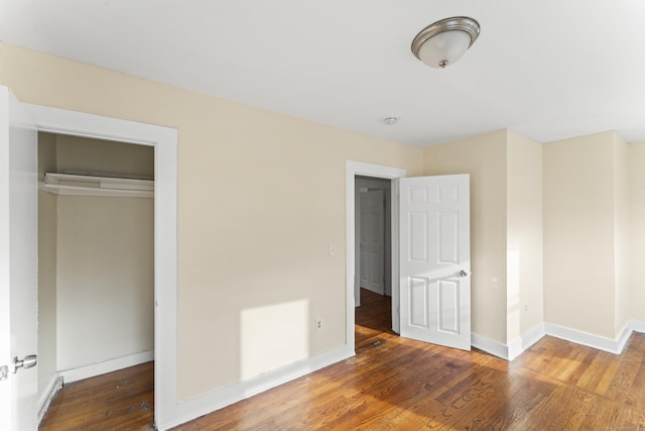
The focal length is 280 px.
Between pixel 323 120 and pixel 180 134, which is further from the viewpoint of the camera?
pixel 323 120

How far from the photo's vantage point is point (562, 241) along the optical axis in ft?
11.2

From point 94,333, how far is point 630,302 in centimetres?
605

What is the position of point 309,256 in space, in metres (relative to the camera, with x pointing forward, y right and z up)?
(2.74, -0.12, -0.40)

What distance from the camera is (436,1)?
4.04 feet

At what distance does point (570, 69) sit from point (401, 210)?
6.69 feet

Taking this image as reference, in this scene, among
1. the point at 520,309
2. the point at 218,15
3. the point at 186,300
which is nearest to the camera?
the point at 218,15

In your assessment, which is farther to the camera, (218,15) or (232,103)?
(232,103)

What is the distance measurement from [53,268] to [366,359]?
2993mm

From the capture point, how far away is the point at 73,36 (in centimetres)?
150

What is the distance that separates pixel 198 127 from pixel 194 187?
0.46 metres

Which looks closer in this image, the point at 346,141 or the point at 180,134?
the point at 180,134

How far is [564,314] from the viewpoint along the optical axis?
3.40 metres

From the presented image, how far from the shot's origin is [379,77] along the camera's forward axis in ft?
6.24

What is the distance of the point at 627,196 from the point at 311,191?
3.93 meters

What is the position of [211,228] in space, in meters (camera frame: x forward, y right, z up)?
(2.19, -0.86, -0.10)

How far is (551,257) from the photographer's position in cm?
350

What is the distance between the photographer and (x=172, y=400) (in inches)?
78.5

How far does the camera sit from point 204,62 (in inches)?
68.6

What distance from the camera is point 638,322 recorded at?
3.50m

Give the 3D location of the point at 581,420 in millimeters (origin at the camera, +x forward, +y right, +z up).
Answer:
(2035, 1866, -1477)

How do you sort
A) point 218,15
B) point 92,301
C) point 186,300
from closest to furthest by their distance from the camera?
point 218,15 < point 186,300 < point 92,301

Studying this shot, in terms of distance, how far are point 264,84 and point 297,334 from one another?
2.14m
